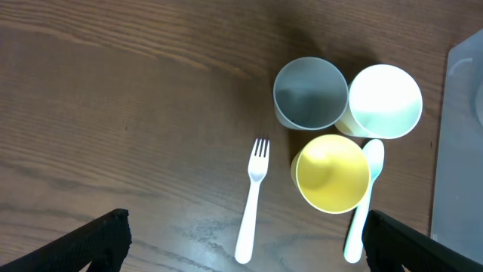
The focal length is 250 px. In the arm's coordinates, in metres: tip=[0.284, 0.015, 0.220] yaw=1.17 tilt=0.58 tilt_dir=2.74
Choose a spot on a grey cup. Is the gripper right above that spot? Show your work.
Grey cup: pixel (309, 94)
Where the gripper would land: (241, 182)
Gap right in the image: about 0.088 m
Gap up in the image: about 0.117 m
Image right, in the arm's axes = (cos(yaw), sin(yaw)) = (cos(1.17), sin(1.17)) = (0.390, 0.921)
Image up, in the arm's axes = (-sin(yaw), cos(yaw)) = (-0.921, 0.390)
Move = gap right * image right + gap up * image up = 0.088 * (0.390, 0.921) + 0.117 * (-0.921, 0.390) = (-0.073, 0.127) m
New position = tip + move = (0.284, 0.015) + (-0.073, 0.127) = (0.211, 0.142) m
Length of the move = sqrt((-0.073)^2 + 0.127^2) = 0.146 m
Lined up (within 0.02 m)? 0.146 >= 0.02, so no
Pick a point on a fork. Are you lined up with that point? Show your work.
Fork: pixel (253, 199)
Where the gripper would land: (241, 182)
Gap right in the image: about 0.016 m
Gap up in the image: about -0.022 m
Image right, in the arm's axes = (cos(yaw), sin(yaw)) = (cos(1.17), sin(1.17)) = (0.390, 0.921)
Image up, in the arm's axes = (-sin(yaw), cos(yaw)) = (-0.921, 0.390)
Move = gap right * image right + gap up * image up = 0.016 * (0.390, 0.921) + (-0.022) * (-0.921, 0.390) = (0.027, 0.006) m
New position = tip + move = (0.284, 0.015) + (0.027, 0.006) = (0.311, 0.021) m
Length of the move = sqrt(0.027^2 + 0.006^2) = 0.028 m
Lined up (within 0.02 m)? 0.028 >= 0.02, so no
